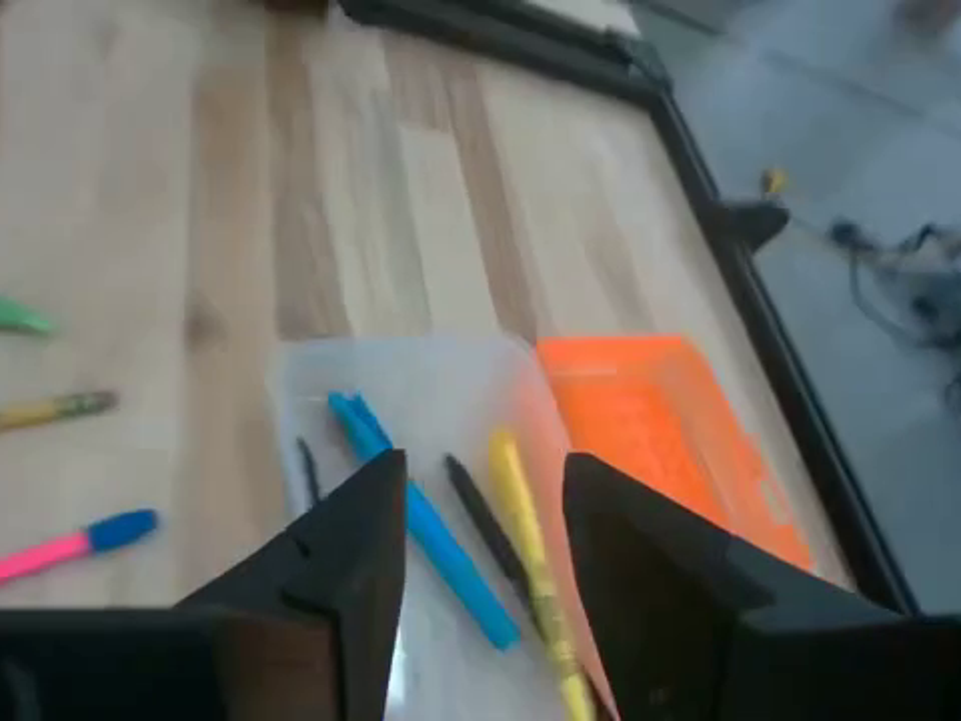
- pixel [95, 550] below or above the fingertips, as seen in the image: below
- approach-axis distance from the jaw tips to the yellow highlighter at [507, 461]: 18.5cm
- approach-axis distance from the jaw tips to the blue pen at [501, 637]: 11.7cm
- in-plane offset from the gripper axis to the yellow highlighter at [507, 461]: right 2.9cm, down 10.0cm
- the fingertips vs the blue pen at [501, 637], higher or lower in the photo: higher
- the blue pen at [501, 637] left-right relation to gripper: right
